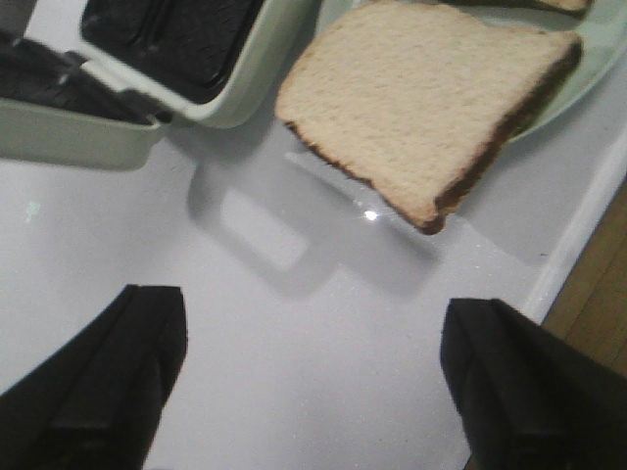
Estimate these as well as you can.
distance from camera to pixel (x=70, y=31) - 60.3 centimetres
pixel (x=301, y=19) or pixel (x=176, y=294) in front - pixel (x=176, y=294)
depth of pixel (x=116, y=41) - 39.8 centimetres
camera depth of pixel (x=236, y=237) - 35.3 centimetres
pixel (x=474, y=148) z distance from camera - 20.9 centimetres
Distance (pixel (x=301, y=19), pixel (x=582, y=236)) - 21.8 centimetres
